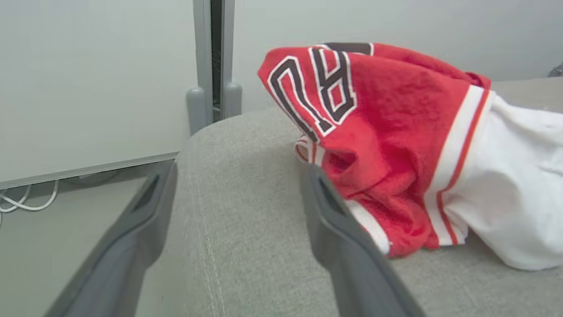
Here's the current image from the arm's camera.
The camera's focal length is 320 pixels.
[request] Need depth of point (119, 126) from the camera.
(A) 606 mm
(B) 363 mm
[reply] A
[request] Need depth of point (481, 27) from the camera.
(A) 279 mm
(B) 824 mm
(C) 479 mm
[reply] B
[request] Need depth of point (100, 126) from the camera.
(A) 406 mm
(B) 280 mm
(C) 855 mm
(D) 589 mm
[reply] D
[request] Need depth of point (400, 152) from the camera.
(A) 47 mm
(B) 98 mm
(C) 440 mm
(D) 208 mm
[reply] D
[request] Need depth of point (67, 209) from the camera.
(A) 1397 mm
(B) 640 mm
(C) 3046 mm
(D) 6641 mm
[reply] B
